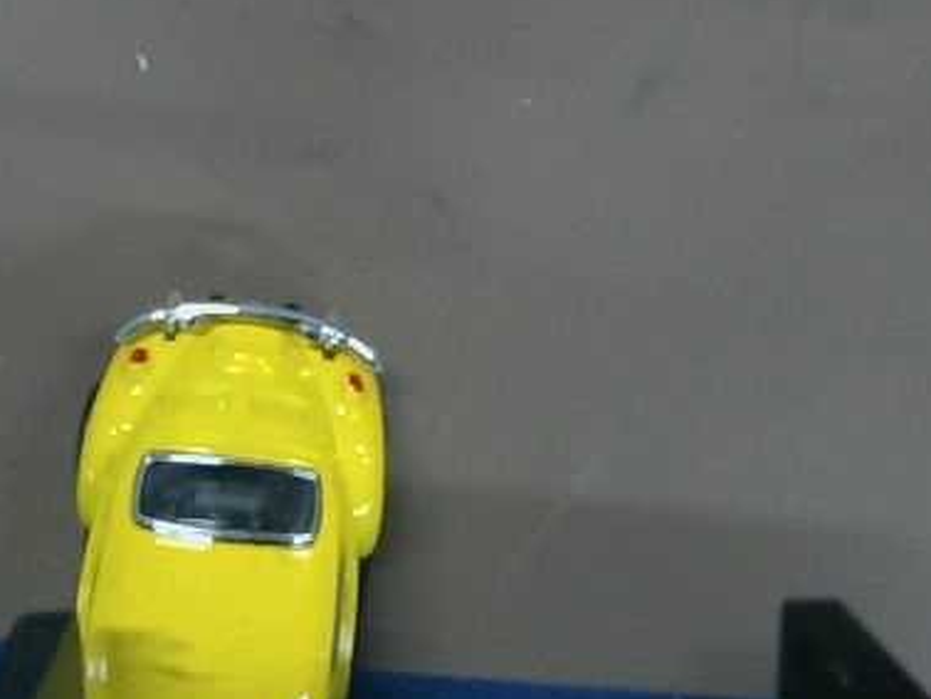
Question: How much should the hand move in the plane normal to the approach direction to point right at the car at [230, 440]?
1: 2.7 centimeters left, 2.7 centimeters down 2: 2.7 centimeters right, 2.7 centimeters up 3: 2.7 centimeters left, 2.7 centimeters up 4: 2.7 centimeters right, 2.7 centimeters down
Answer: 3

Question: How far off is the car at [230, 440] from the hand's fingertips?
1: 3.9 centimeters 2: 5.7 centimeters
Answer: 1

